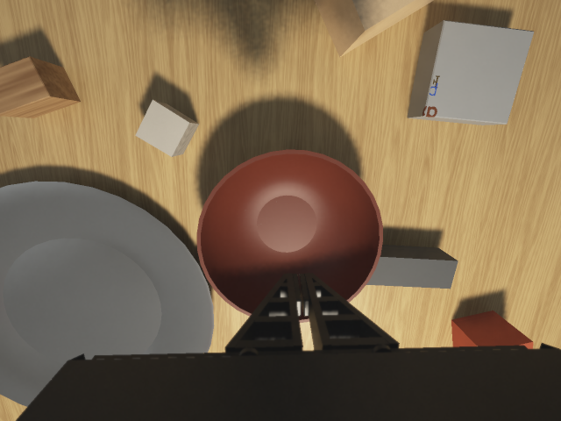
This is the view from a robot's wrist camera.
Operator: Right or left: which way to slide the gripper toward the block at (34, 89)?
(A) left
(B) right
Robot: A
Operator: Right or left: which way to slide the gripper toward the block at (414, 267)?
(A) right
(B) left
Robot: A
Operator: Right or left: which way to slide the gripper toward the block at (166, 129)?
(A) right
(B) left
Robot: B
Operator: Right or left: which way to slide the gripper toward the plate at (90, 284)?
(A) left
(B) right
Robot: A
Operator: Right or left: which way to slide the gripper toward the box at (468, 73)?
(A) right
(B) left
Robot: A
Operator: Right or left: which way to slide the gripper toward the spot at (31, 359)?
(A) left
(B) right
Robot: A
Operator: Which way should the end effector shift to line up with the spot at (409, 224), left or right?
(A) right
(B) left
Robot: A
